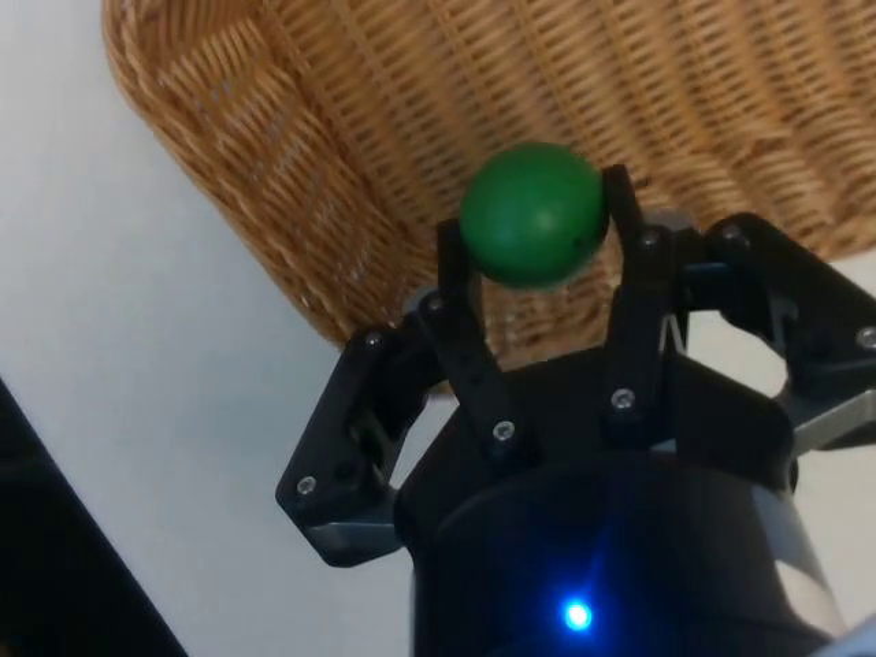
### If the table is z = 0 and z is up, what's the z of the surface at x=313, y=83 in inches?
roughly 0.8 in

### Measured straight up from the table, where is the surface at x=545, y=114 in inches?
roughly 0.6 in

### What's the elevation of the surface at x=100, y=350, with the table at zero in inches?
roughly 0.0 in

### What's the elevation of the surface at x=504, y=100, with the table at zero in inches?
roughly 0.7 in

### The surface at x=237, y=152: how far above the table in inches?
roughly 2.4 in

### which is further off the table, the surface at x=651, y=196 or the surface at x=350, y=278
the surface at x=350, y=278

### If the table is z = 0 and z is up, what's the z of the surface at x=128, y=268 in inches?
roughly 0.0 in

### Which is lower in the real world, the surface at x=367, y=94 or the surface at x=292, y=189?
the surface at x=367, y=94

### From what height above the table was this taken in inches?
roughly 12.3 in

